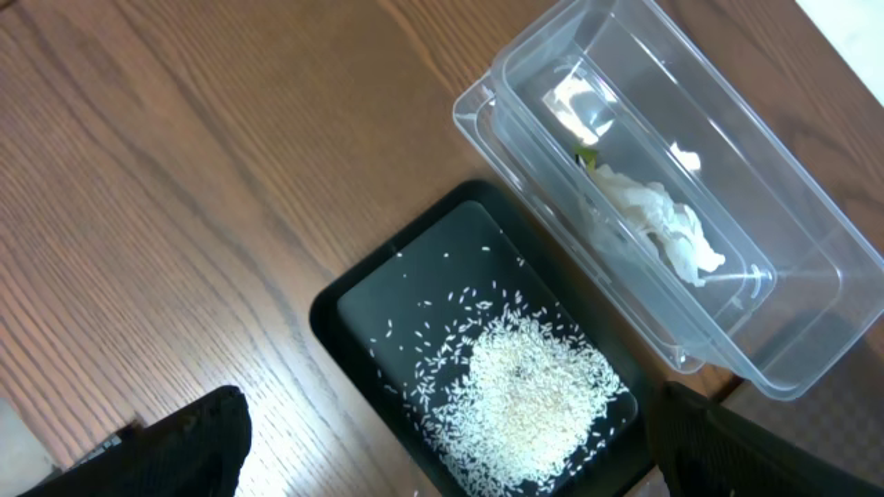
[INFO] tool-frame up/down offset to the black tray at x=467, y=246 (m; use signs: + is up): -0.102
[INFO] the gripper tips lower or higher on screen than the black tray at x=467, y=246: lower
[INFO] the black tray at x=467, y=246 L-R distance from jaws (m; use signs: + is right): 0.019
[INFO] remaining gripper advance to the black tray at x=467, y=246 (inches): 11.4
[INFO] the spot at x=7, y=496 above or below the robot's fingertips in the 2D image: below
